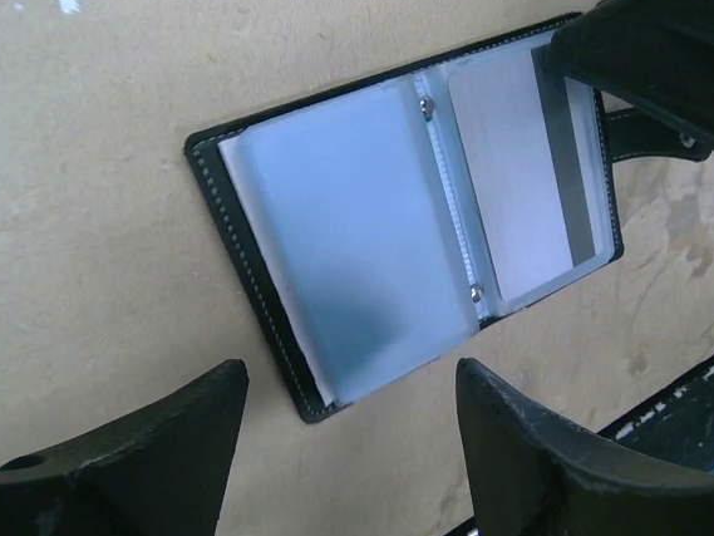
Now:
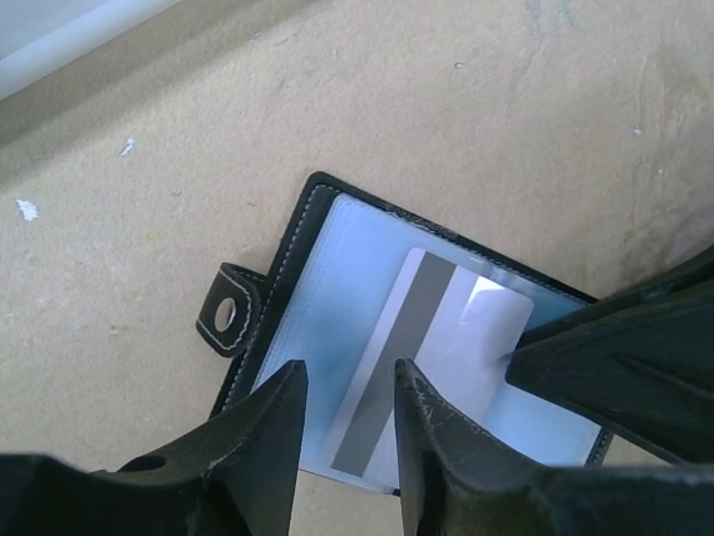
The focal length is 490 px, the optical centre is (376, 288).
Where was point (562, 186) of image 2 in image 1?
hidden
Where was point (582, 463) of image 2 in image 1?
on the gripper
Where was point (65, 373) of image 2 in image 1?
[104, 211]
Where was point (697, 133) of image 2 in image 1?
hidden
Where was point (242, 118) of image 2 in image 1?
out of view
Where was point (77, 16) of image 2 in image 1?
out of view
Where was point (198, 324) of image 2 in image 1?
moved
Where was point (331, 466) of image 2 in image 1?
moved
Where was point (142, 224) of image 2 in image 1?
[203, 40]
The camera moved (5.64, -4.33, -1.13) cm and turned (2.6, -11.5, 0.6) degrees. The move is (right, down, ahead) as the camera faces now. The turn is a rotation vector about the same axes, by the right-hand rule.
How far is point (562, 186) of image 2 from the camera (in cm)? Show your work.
Same point in image 1: hidden, so can't triangulate
Estimated depth ≈ 19.2 cm
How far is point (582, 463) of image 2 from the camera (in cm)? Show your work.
Same point in image 1: it moves with the camera, so can't triangulate
Estimated depth ≈ 3.3 cm
